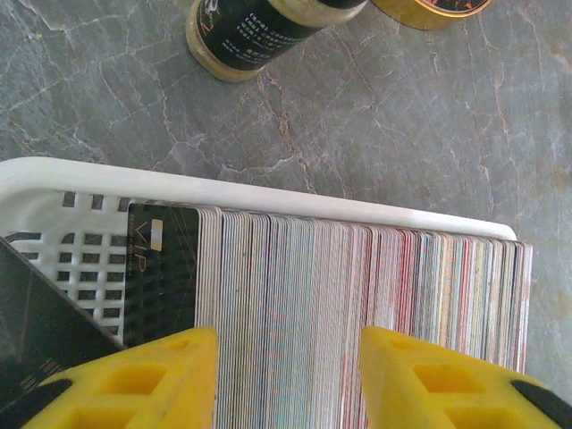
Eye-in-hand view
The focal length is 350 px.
Q: If the black VIP card at pixel (x=161, y=268) were stacked directly on top of the dark bottle at pixel (x=268, y=27), which way would the black VIP card at pixel (x=161, y=268) have to shift sideways in the image: right or left?
A: right
Q: Does a band rising from the image's bottom edge touch the dark bottle at pixel (x=268, y=27) before it touches the credit cards at pixel (x=357, y=295)?
A: no
Q: If the two objects switched spots, which would shift right in the camera's view, the dark bottle at pixel (x=268, y=27) or the credit cards at pixel (x=357, y=295)?
A: the dark bottle
Q: If you cut the picture in two and binned the half without the black VIP card at pixel (x=161, y=268), which half, left or right, did you bin?
A: right
